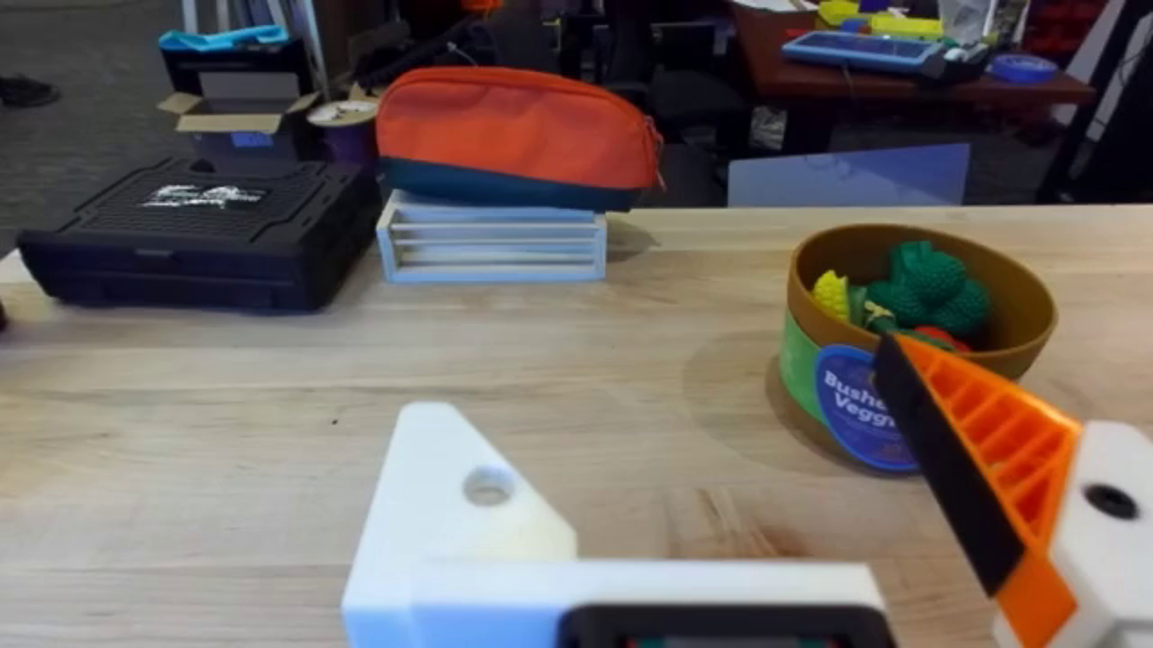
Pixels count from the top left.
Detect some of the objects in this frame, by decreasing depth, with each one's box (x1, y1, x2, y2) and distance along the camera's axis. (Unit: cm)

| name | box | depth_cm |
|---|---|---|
| open cardboard box | [159, 72, 319, 164] | 281.6 |
| blue tablet | [782, 31, 944, 74] | 146.6 |
| blue tape roll | [989, 54, 1058, 85] | 139.5 |
| white slatted rack | [377, 191, 607, 283] | 54.3 |
| orange zipper pouch | [377, 67, 659, 211] | 52.9 |
| black plastic case | [16, 158, 382, 311] | 49.4 |
| green toy broccoli | [867, 241, 991, 337] | 38.3 |
| yellow toy corn | [813, 270, 850, 322] | 36.6 |
| round veggie basket | [778, 225, 1058, 473] | 35.4 |

